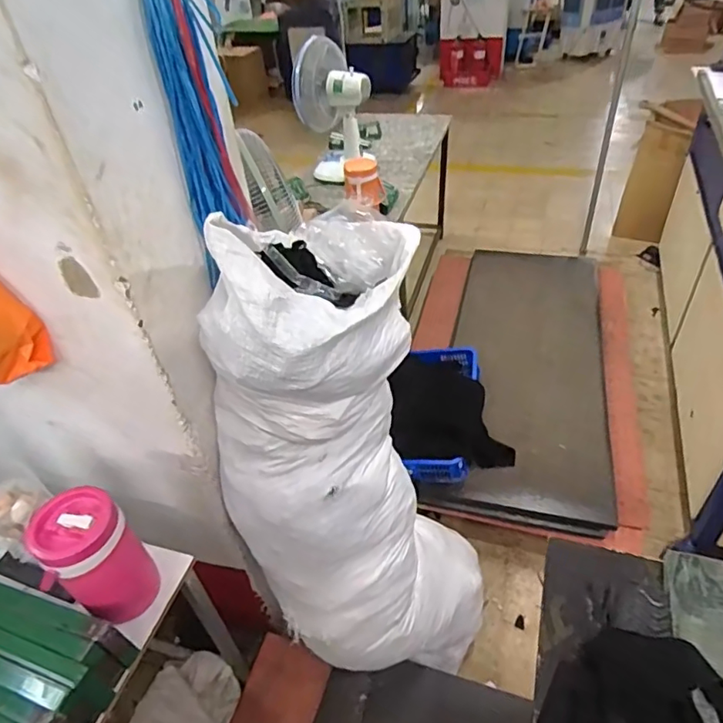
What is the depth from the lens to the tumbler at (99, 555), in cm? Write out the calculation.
Edge pixels: (46, 501), (147, 609)
True span parallel to the image plane ≈ 26.6 cm
Span in pixels = √((147 − 46)² + (609 − 501)²) = 148 px
Focal length ≈ 540 px
Depth = focal length × true span ÷ span in pixels = 540 × 26.6 ÷ 148 = 97.1 cm
